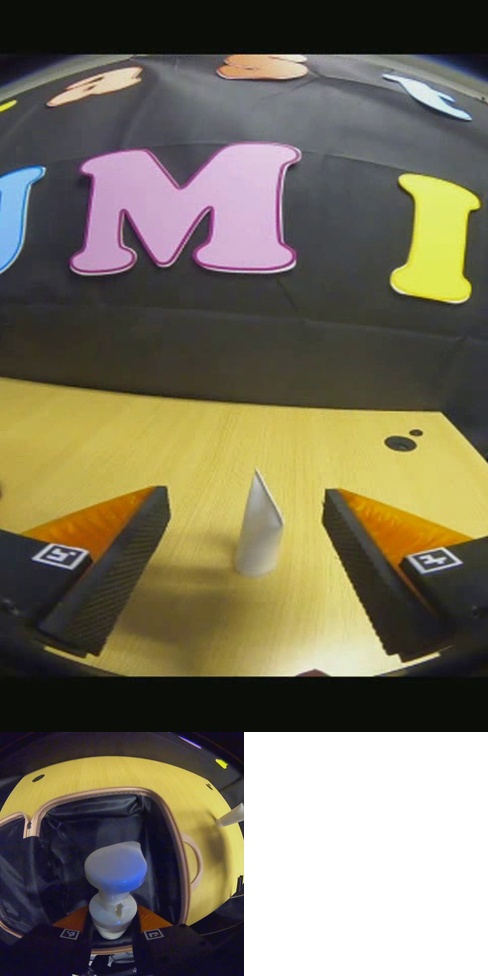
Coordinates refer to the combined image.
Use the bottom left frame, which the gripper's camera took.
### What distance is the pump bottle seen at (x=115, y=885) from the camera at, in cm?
Looks like 6.5 cm.

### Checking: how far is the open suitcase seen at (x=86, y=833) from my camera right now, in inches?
About 8.0 in.

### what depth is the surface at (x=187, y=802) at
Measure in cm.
The depth is 27.8 cm.

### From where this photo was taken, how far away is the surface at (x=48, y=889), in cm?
Roughly 13.4 cm from the viewpoint.

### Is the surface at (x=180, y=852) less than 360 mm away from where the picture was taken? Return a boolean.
True

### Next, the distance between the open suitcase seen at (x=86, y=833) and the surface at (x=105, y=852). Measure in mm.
It's about 141 mm.

